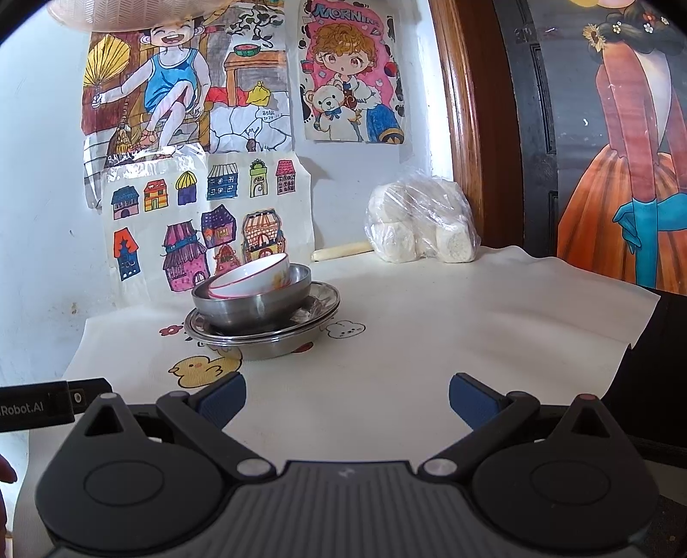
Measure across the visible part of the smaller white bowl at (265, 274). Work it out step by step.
True span ≈ 8.3 cm
Edge pixels: (208, 293), (289, 266)
Apparent span = sqrt((289 - 208)^2 + (293 - 266)^2) = 85 px
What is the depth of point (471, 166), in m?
0.632
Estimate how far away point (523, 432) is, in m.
0.069
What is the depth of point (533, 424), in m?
0.073
